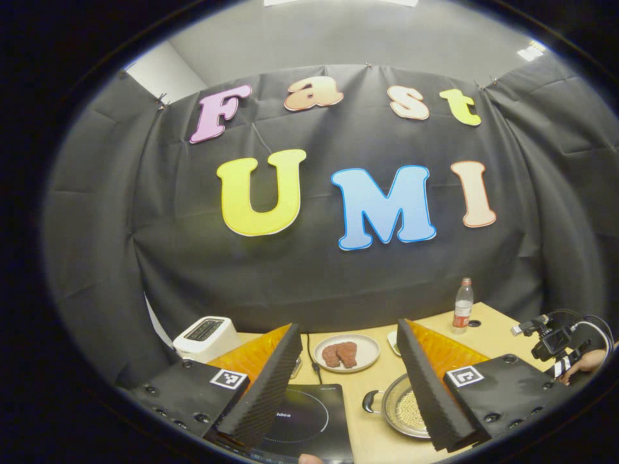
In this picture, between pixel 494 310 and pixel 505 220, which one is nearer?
pixel 494 310

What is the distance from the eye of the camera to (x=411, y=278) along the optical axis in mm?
645

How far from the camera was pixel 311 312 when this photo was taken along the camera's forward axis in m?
0.699

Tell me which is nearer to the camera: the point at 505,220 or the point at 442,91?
the point at 505,220

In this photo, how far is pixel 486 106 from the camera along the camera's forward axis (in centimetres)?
63.1

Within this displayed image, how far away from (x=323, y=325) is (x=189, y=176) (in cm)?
85.5

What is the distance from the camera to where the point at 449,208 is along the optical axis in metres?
0.616

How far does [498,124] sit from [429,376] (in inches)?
53.74

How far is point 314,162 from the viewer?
27.38 inches

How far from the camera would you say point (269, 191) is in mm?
712

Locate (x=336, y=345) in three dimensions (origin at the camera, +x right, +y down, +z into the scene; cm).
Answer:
(7.3, 41.6, 57.1)

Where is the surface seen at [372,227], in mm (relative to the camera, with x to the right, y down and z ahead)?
(206, -16, 656)

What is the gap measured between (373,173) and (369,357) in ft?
2.272

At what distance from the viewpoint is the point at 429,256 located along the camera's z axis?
629 mm

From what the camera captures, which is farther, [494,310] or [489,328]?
[494,310]

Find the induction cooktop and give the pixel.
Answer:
[305,419]

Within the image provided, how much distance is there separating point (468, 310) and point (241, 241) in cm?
80.4

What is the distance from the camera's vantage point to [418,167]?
2.098 feet
